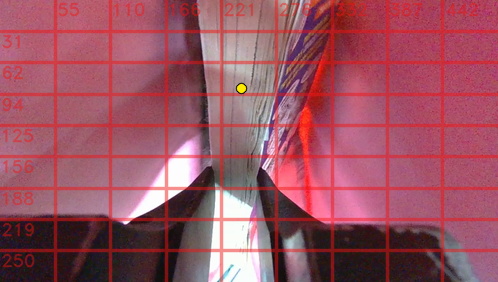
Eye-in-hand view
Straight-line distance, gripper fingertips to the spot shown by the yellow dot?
0.059m
